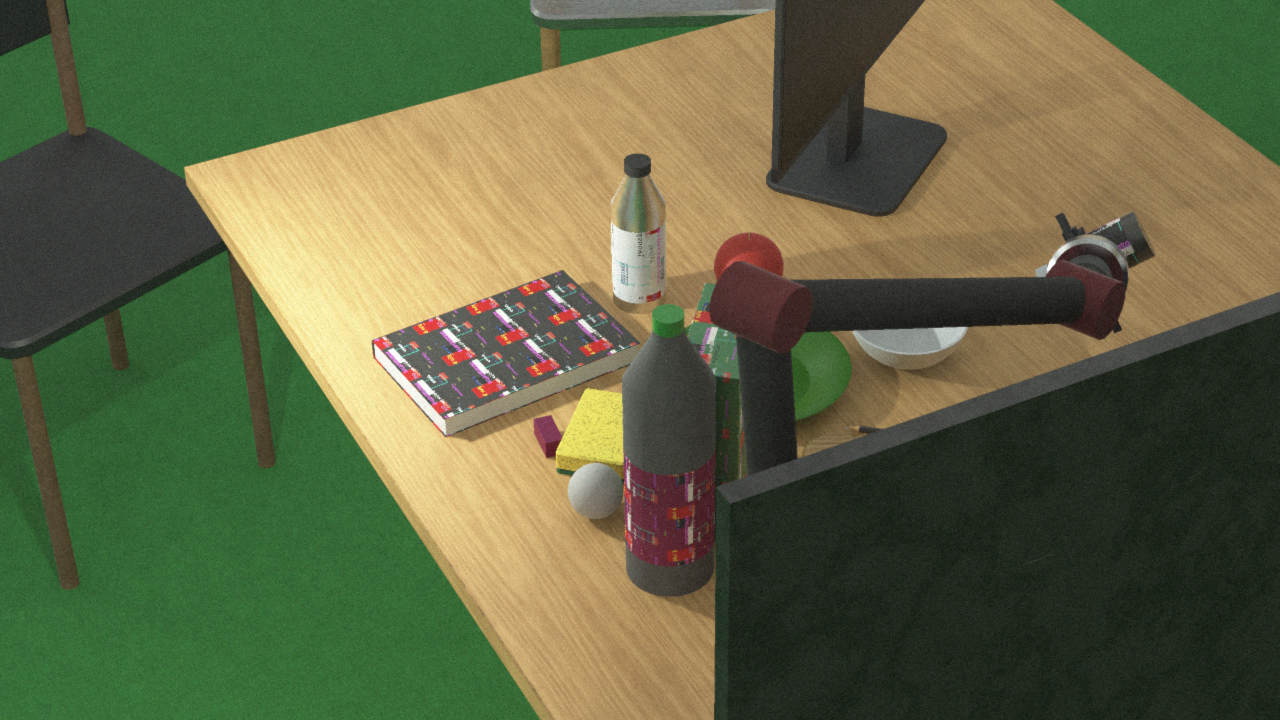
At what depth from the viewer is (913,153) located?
2925 millimetres

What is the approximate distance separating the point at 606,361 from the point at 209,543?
1214 millimetres

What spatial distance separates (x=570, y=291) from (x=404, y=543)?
3.337ft

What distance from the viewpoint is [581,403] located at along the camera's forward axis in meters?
2.506

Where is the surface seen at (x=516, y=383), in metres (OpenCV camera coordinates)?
(-0.133, 0.025, 2.540)

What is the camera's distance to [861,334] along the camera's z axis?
2610 millimetres

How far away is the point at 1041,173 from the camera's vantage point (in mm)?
2903

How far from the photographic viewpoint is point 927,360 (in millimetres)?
2549

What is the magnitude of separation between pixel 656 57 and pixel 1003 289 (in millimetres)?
1239

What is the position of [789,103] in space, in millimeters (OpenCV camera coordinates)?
(167, -286, 2632)

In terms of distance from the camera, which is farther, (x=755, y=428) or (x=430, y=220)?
(x=430, y=220)

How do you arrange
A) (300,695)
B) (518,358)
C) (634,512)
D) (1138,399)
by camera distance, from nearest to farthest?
(1138,399), (634,512), (518,358), (300,695)

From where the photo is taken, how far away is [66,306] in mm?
3300

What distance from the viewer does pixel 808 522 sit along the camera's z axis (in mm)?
1656

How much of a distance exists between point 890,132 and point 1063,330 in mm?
438

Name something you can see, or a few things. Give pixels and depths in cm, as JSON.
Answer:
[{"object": "ball", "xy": [595, 491], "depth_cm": 236.3}, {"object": "monitor", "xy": [831, 89], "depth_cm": 275.3}]

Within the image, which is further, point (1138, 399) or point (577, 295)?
point (577, 295)

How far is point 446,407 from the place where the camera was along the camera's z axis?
98.77 inches
